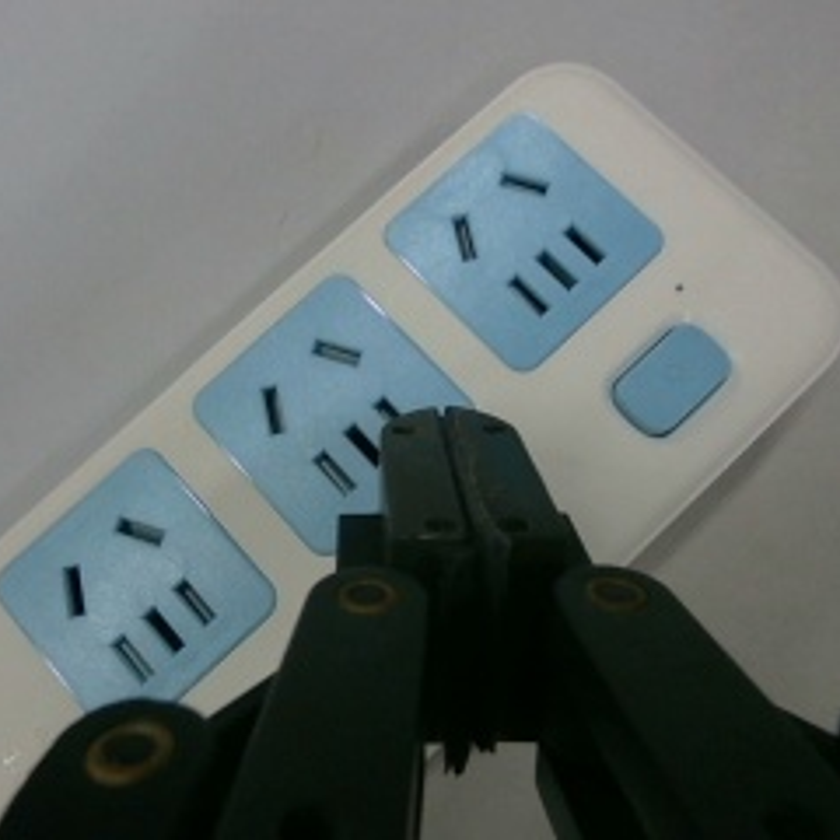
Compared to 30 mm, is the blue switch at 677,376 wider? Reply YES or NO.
NO

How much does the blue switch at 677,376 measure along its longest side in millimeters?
19 mm

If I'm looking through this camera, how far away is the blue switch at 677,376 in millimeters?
120 mm

